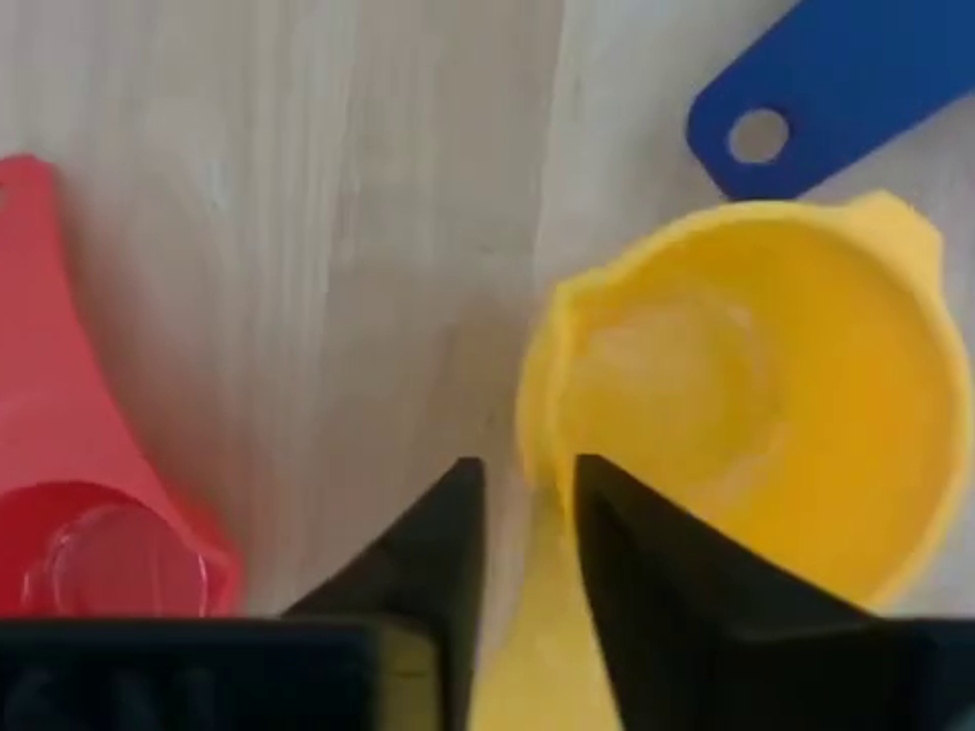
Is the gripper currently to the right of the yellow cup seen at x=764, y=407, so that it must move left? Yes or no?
no
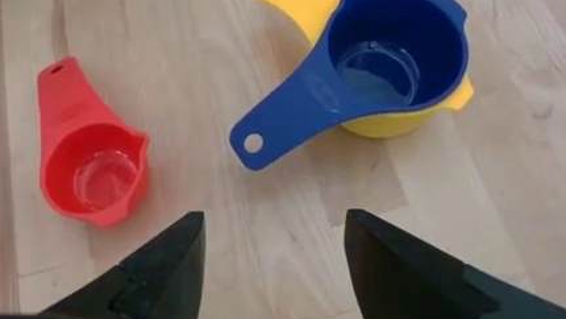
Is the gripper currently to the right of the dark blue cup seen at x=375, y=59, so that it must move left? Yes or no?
no
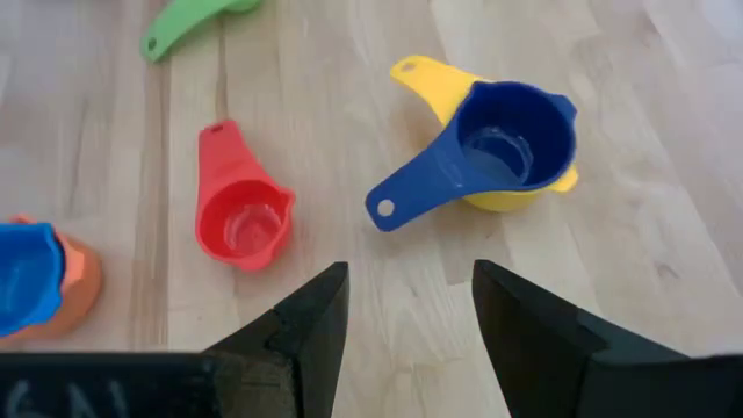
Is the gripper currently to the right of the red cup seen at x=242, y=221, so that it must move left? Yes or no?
yes
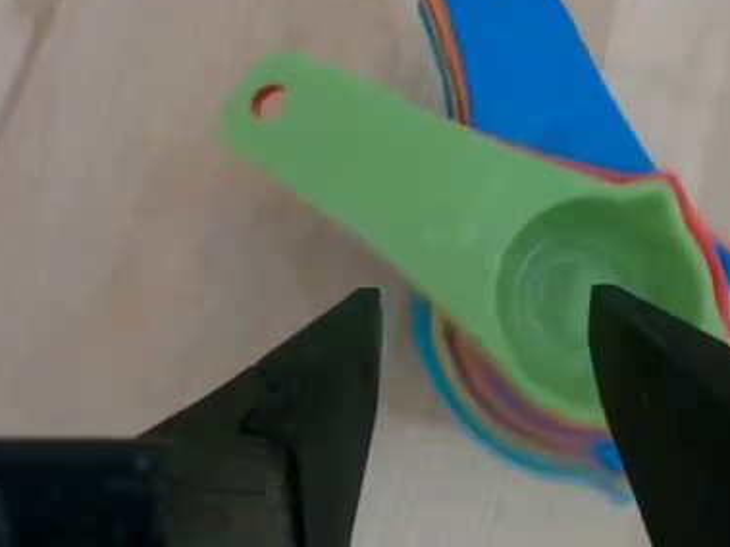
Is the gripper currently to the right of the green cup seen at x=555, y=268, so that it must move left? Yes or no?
no
